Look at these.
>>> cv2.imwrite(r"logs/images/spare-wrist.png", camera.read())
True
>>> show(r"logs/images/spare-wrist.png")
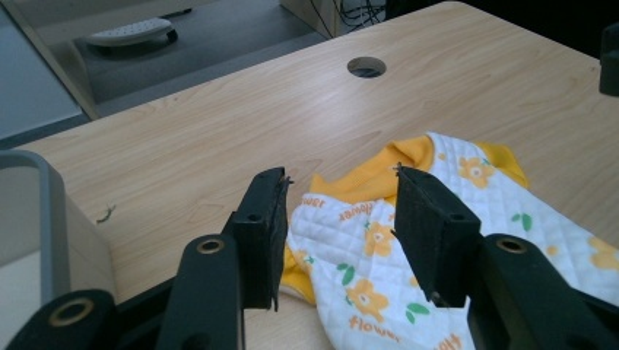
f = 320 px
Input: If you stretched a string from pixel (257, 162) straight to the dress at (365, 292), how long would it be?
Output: Straight-line distance, pixel (257, 162) to the dress at (365, 292): 15.6 centimeters.
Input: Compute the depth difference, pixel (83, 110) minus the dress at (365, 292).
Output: The range offset of pixel (83, 110) beyond the dress at (365, 292) is 95.6 centimeters.
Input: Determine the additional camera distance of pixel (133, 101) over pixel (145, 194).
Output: Relative to the camera, pixel (133, 101) is deeper than pixel (145, 194) by 100.7 centimeters.
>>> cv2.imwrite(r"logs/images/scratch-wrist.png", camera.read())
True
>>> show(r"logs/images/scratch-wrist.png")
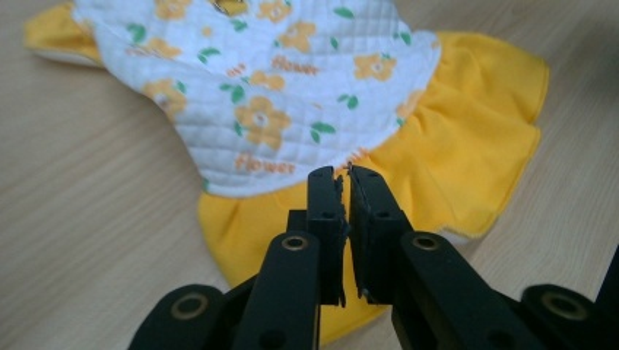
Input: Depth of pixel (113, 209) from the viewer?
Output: From where the picture was taken, pixel (113, 209) is about 16.7 centimeters away.
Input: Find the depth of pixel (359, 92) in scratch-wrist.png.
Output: Along the camera's viewing axis, pixel (359, 92) in scratch-wrist.png is 20.2 centimeters out.
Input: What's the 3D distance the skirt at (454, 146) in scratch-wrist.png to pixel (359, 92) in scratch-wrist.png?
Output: Straight-line distance, the skirt at (454, 146) in scratch-wrist.png to pixel (359, 92) in scratch-wrist.png: 6.8 centimeters.
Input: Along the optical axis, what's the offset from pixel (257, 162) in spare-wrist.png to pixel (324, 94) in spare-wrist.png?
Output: Pixel (324, 94) in spare-wrist.png sits deeper in the scene than pixel (257, 162) in spare-wrist.png, by 6.5 centimeters.
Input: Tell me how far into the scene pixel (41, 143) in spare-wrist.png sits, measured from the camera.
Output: The z-distance from the camera to pixel (41, 143) in spare-wrist.png is 33.0 centimeters.
